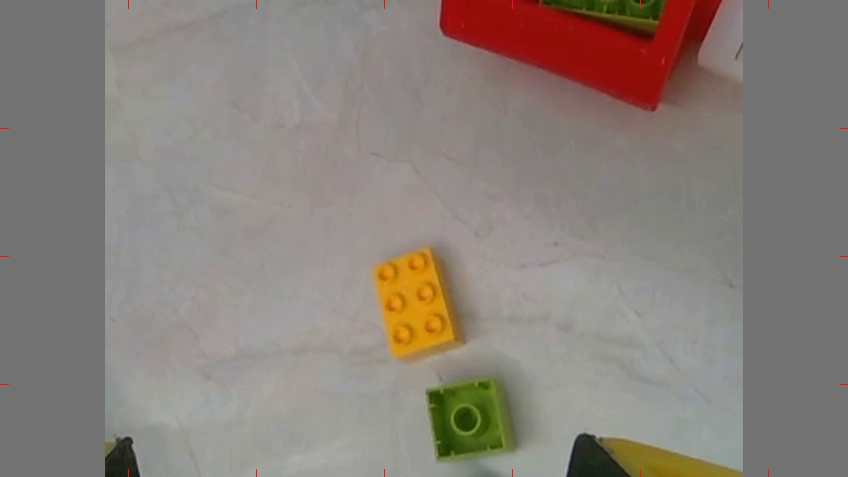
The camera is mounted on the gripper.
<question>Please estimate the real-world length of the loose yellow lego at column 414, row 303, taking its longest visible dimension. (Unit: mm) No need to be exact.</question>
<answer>48 millimetres</answer>
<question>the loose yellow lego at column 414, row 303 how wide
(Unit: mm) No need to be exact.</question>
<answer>33 millimetres</answer>
